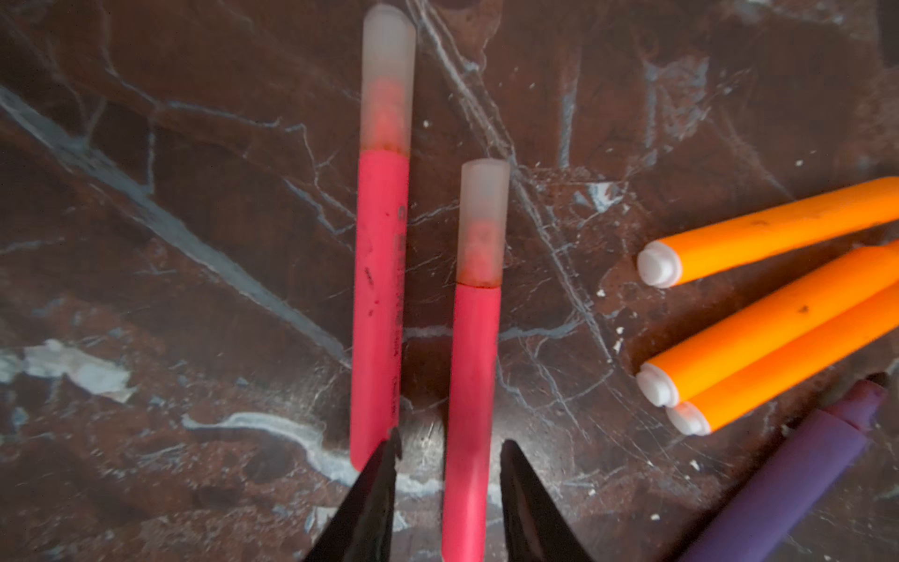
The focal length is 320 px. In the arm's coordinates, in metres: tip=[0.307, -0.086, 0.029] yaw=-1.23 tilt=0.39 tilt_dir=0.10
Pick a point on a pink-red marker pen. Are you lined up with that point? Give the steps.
Pink-red marker pen: at (485, 174)
Spot straight below the gripper: (441, 436)
Gap right in the picture ≈ 0.014 m
Gap up in the picture ≈ 0.080 m
Picture right, in the arm's axes = (cos(yaw), sin(yaw)) = (cos(-1.23), sin(-1.23)) = (0.334, -0.942)
Picture up, in the arm's axes = (-sin(yaw), cos(yaw)) = (0.942, 0.334)
Move = gap right · picture right + gap up · picture up = 0.014 · (0.334, -0.942) + 0.080 · (0.942, 0.334) = (0.080, 0.014) m
Target = tip + move = (0.307, -0.086) + (0.080, 0.014) = (0.387, -0.072) m
Distance to move = √(0.080² + 0.014²) = 0.081 m
Lined up (within 0.02 m)? 0.081 ≥ 0.02, so no
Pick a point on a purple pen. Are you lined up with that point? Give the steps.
Purple pen: at (800, 471)
Spot straight below the gripper: (441, 436)
Gap right in the picture ≈ 0.137 m
Gap up in the picture ≈ -0.020 m
Picture right, in the arm's axes = (cos(yaw), sin(yaw)) = (cos(-1.23), sin(-1.23)) = (0.334, -0.942)
Picture up, in the arm's axes = (-sin(yaw), cos(yaw)) = (0.942, 0.334)
Move = gap right · picture right + gap up · picture up = 0.137 · (0.334, -0.942) + (-0.020) · (0.942, 0.334) = (0.027, -0.136) m
Target = tip + move = (0.307, -0.086) + (0.027, -0.136) = (0.334, -0.222) m
Distance to move = √(0.027² + (-0.136)²) = 0.139 m
Lined up (within 0.02 m)? 0.139 ≥ 0.02, so no
